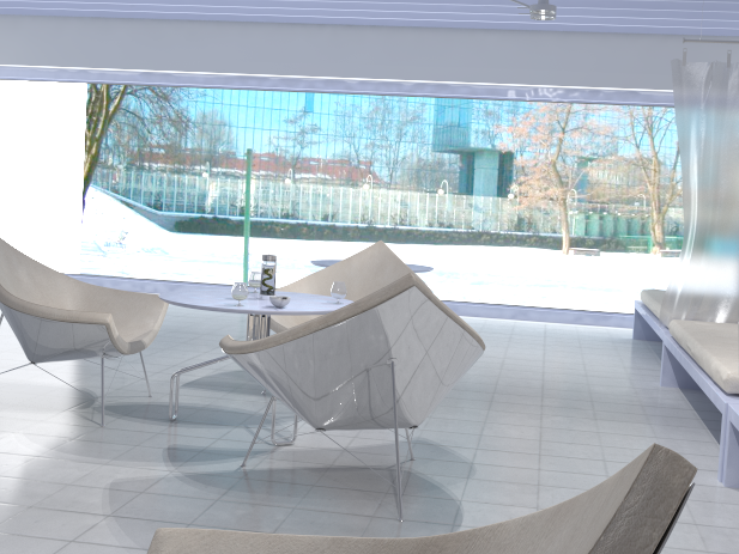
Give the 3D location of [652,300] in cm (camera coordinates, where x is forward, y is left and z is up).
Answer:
(720, -192, -16)

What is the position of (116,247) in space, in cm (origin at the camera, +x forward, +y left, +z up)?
(1147, 273, 32)

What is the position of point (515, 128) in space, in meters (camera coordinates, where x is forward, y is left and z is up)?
(10.68, -1.47, 1.50)

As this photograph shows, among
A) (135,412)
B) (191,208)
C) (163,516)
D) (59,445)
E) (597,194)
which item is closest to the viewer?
(163,516)

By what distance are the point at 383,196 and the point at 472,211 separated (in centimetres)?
93

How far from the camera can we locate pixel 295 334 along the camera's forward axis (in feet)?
10.8

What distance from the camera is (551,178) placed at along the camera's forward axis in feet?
34.9

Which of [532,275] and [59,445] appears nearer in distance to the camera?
[59,445]

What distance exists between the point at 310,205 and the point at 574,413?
6.33 meters

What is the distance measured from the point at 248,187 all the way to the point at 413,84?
269 centimetres

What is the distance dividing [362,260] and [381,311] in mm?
2381

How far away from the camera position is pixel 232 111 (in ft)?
36.6

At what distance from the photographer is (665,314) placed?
20.1 feet

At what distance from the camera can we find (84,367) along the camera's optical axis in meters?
5.63

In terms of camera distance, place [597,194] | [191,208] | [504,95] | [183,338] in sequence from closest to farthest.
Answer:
1. [183,338]
2. [504,95]
3. [597,194]
4. [191,208]

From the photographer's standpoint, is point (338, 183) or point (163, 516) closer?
point (163, 516)

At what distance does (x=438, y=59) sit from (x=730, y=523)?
619 cm

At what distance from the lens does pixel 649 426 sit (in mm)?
4911

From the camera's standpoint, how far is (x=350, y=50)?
9120mm

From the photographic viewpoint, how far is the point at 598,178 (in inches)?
416

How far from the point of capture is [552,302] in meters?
10.7

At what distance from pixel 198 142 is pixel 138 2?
2720 mm

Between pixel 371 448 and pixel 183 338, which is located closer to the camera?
pixel 371 448
